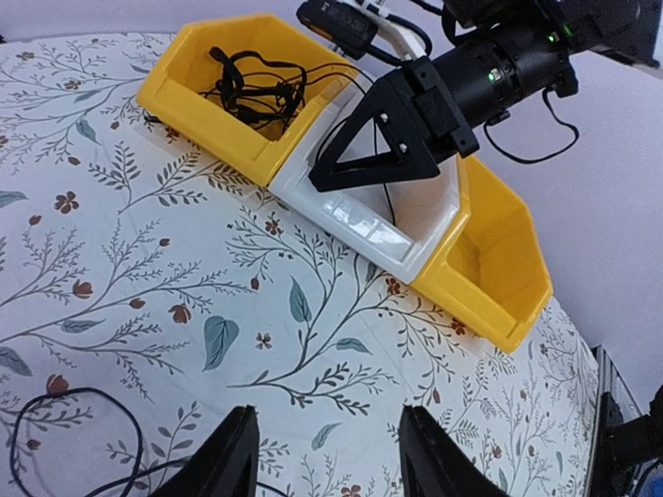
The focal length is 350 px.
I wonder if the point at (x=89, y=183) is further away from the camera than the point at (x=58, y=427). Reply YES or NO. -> YES.
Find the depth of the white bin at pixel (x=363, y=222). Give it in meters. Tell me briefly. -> Its depth is about 0.24 metres.
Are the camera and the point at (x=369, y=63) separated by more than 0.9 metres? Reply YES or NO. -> NO.
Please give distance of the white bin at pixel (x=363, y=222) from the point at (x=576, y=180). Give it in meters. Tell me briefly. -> It's about 0.42 metres.
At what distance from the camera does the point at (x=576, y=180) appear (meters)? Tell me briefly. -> Roughly 0.44 metres from the viewpoint.
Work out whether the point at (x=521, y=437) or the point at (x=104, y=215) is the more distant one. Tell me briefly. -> Farther: the point at (x=521, y=437)
